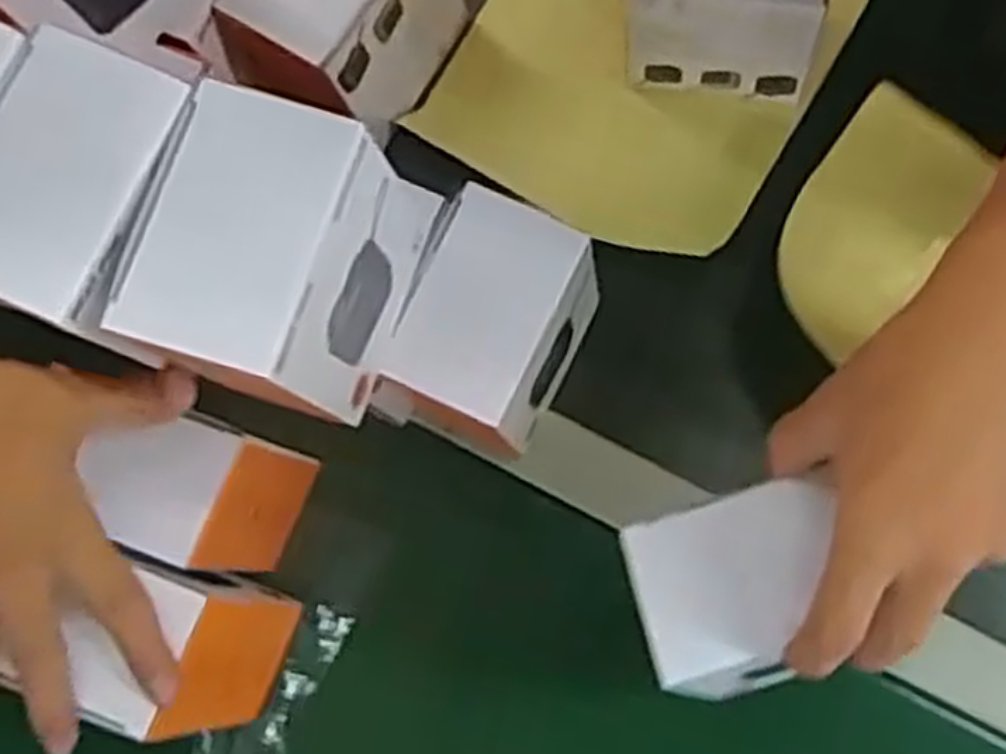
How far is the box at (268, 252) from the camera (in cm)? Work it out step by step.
Edges: (324, 112), (224, 387)
Physical size ≈ 11.7 cm
Size in pixels = √((324 - 224)² + (387 - 112)²) = 293 px
Focal length ≈ 1100 px
Depth = focal length × physical size / size in pixels = 1100 × 11.7 / 293 = 43.9 cm
